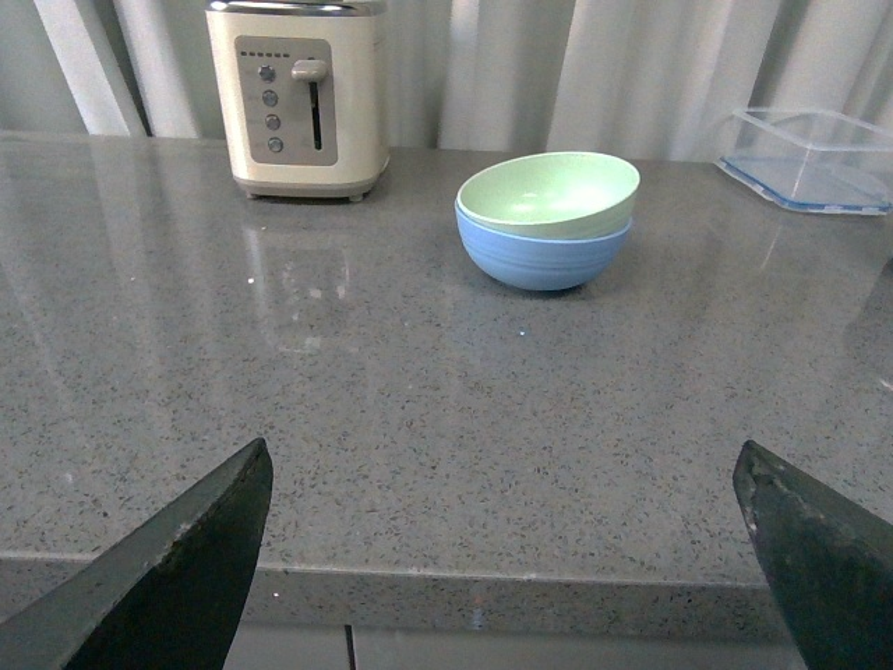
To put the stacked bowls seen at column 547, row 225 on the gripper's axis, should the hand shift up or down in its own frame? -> down
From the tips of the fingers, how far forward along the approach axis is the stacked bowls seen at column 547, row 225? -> 0.282 m
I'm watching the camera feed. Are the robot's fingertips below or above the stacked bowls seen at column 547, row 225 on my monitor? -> below
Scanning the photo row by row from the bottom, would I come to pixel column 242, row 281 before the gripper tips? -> no
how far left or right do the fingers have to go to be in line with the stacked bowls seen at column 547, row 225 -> right: 0.059 m
